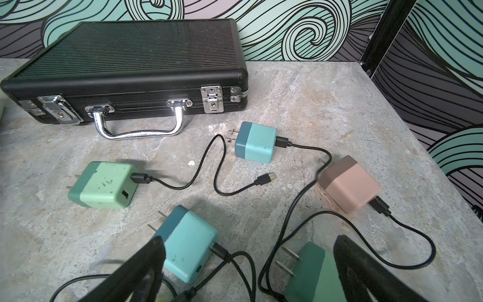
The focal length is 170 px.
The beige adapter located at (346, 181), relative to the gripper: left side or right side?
right
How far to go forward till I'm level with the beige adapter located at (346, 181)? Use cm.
8.1 centimetres
